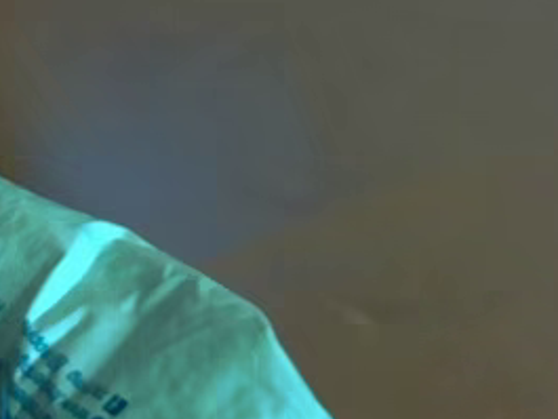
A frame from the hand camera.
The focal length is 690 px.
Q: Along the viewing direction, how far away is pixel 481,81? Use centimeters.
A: Looks like 21.0 cm.
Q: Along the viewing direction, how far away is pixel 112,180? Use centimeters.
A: Looks like 25.9 cm.
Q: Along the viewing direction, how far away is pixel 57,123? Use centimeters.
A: Looks like 25.7 cm.
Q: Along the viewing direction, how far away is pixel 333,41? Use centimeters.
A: Looks like 21.8 cm.
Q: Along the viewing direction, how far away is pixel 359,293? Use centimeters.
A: Looks like 24.3 cm.
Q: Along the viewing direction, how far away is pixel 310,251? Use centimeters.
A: Looks like 24.3 cm.
